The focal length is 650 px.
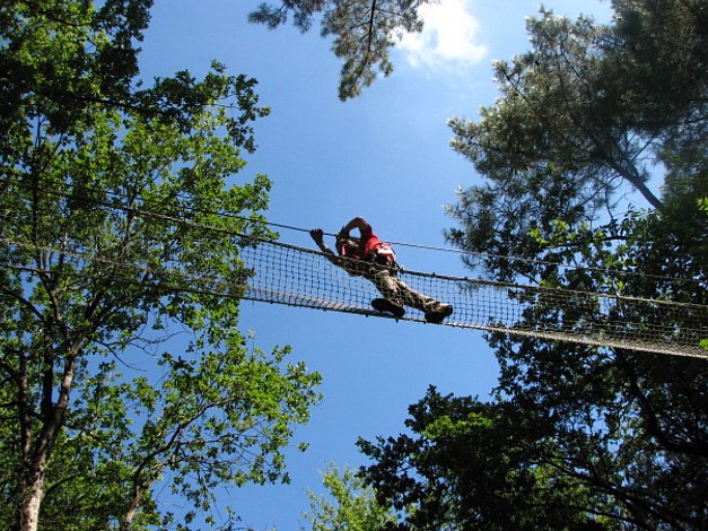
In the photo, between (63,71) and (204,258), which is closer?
(63,71)

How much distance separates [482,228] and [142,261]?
16.7ft

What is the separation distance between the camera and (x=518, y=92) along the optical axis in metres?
10.3

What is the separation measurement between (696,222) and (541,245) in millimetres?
1972

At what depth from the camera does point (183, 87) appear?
6.67m

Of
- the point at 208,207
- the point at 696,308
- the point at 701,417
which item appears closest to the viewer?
the point at 696,308

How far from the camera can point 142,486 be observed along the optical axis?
8242mm

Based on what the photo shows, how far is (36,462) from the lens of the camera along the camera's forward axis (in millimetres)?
6978

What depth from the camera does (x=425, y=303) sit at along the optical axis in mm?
5486

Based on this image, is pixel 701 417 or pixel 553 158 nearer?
pixel 701 417

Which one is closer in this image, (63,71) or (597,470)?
(63,71)

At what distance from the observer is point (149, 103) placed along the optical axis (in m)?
6.61

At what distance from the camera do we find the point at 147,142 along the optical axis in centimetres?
949

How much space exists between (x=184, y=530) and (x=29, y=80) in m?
5.71

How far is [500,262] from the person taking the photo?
9.74m

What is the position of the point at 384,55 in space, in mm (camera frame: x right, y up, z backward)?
(419, 2873, -8877)

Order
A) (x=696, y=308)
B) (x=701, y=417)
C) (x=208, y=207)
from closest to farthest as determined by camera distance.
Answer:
(x=696, y=308)
(x=701, y=417)
(x=208, y=207)

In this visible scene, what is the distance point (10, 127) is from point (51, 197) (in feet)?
3.10

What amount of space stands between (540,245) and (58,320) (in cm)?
655

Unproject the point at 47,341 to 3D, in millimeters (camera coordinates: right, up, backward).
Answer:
(-3798, -947, -8036)

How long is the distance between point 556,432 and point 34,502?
20.2 ft

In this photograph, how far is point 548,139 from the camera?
10.1 metres

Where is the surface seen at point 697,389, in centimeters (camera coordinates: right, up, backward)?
(422, -152, -790)
